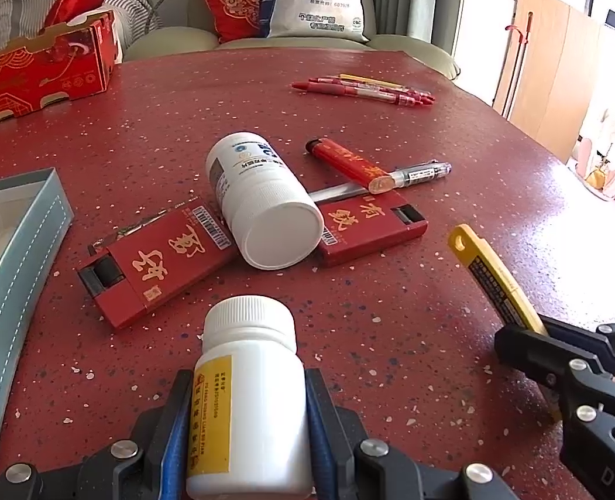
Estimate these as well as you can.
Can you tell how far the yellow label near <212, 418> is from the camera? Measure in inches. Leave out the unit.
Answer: 3.2
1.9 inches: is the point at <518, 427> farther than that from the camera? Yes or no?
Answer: yes
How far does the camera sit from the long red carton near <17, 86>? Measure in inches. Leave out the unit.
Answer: 11.5
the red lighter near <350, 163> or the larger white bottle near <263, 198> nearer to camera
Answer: larger white bottle
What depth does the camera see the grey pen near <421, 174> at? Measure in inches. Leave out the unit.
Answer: 9.1
